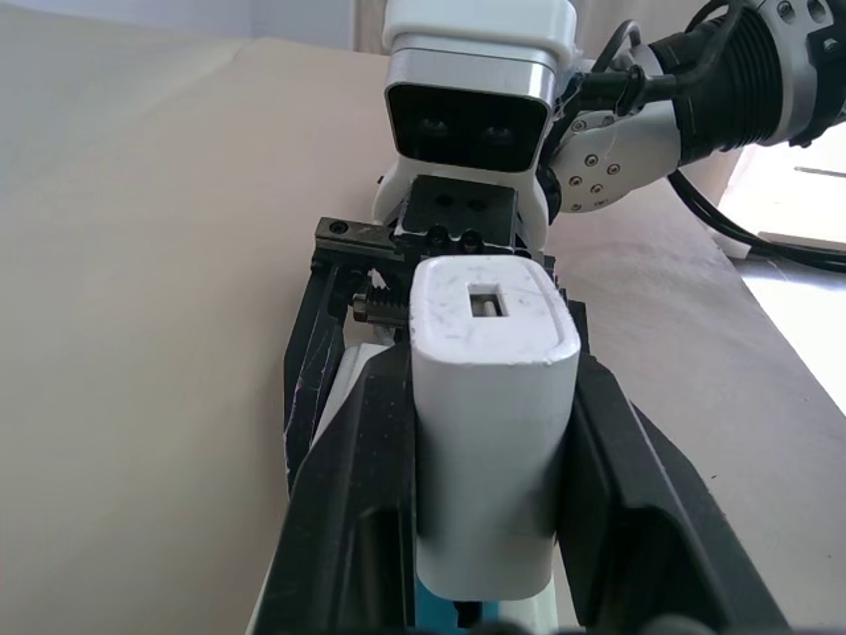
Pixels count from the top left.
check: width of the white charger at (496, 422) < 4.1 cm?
Yep
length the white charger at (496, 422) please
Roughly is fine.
5 cm
